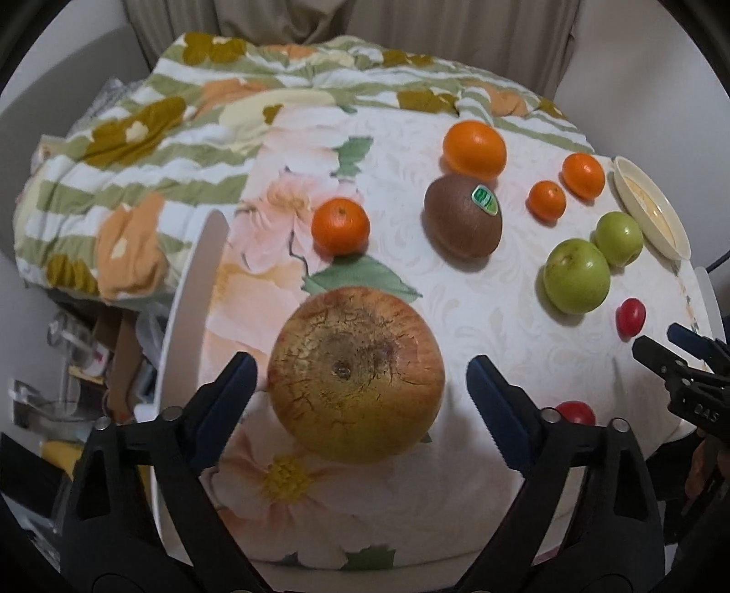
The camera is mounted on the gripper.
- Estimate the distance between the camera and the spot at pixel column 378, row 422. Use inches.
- As far as I can tell, the spot at pixel column 378, row 422 is 3.2 inches from the camera.
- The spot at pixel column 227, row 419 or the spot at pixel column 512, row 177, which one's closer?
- Between the spot at pixel column 512, row 177 and the spot at pixel column 227, row 419, the lens is nearest to the spot at pixel column 227, row 419.
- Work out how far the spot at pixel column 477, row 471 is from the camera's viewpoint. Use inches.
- The image puts the spot at pixel column 477, row 471 at a depth of 4.7 inches.
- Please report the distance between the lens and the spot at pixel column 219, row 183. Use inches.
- Measured from the camera, the spot at pixel column 219, row 183 is 18.4 inches away.
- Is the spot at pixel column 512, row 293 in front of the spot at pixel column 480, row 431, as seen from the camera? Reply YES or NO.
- NO
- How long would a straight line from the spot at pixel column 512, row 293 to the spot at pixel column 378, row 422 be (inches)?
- Between the spot at pixel column 512, row 293 and the spot at pixel column 378, row 422, the distance is 5.5 inches.
